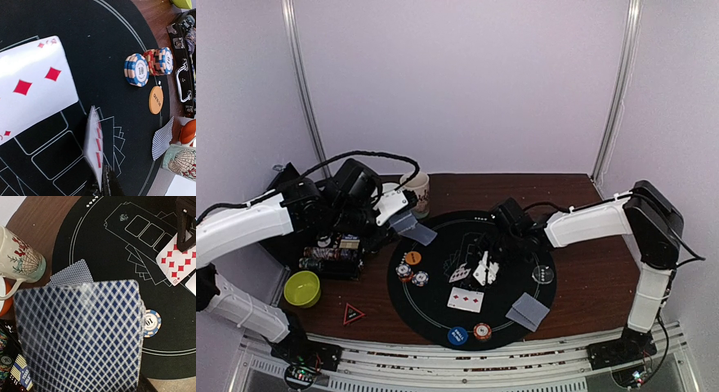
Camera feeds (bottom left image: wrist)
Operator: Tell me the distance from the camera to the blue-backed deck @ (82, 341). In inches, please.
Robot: 2.5 inches
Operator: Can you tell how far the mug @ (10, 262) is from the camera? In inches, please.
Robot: 9.9 inches
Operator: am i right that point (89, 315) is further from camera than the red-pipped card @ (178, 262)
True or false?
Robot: False
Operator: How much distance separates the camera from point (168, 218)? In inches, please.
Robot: 11.1 inches
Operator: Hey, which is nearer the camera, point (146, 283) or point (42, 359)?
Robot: Point (42, 359)
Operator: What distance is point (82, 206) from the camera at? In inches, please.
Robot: 13.8 inches
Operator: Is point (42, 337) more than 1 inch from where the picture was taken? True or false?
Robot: True
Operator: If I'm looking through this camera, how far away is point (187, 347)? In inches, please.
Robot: 9.3 inches
